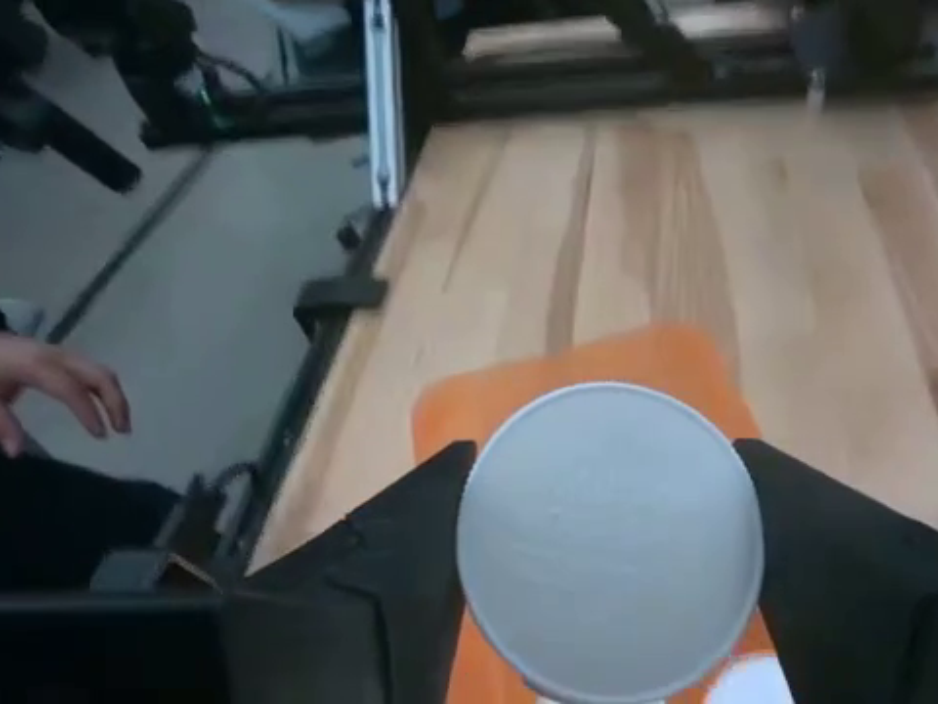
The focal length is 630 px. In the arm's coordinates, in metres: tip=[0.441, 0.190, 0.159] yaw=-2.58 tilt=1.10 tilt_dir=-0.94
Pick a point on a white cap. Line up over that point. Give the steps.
White cap: at (610, 544)
Where the gripper would land: (606, 461)
Error right in the picture ≈ 0.001 m
Error up in the picture ≈ -0.022 m
Picture right, in the arm's axes = (cos(yaw), sin(yaw)) = (cos(-2.58), sin(-2.58)) = (-0.846, -0.533)
Picture up, in the arm's axes = (-sin(yaw), cos(yaw)) = (0.533, -0.846)
Move = error right * picture right + error up * picture up = 0.001 * (-0.846, -0.533) + (-0.022) * (0.533, -0.846) = (-0.013, 0.018) m
New position = tip + move = (0.441, 0.190) + (-0.013, 0.018) = (0.428, 0.208) m
Distance to move = sqrt((-0.013)^2 + 0.018^2) = 0.022 m
Lined up already (within 0.02 m)? 0.022 >= 0.02, so no
